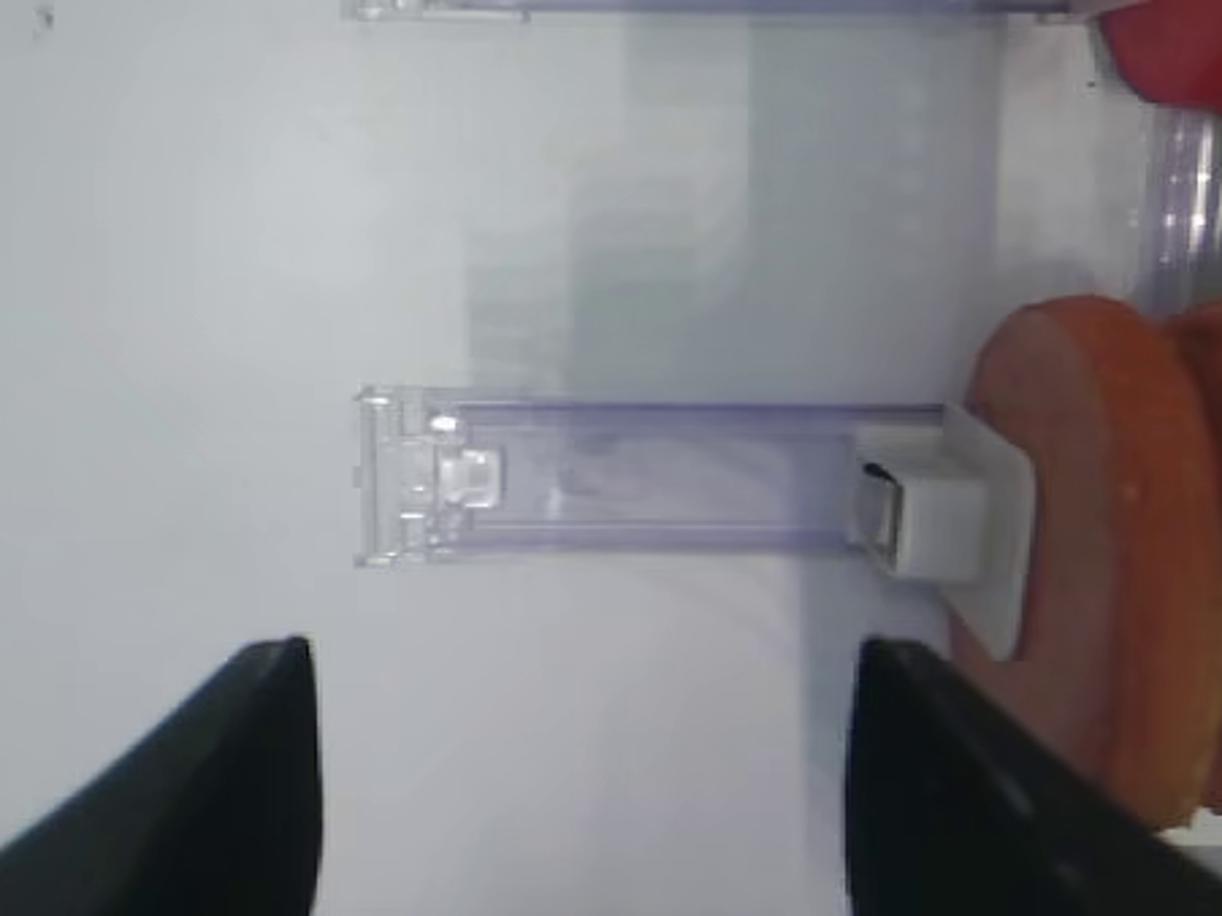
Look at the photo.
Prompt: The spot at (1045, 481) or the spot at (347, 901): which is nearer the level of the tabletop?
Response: The spot at (347, 901)

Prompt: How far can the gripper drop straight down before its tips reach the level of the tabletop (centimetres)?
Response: 17.0 cm

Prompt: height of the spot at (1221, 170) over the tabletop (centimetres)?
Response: 0.0 cm

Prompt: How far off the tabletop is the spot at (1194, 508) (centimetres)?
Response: 9.4 cm

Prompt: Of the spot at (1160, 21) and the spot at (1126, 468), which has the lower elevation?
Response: The spot at (1160, 21)

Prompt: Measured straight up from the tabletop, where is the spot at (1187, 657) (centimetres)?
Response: 9.9 cm

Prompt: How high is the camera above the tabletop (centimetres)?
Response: 28.3 cm

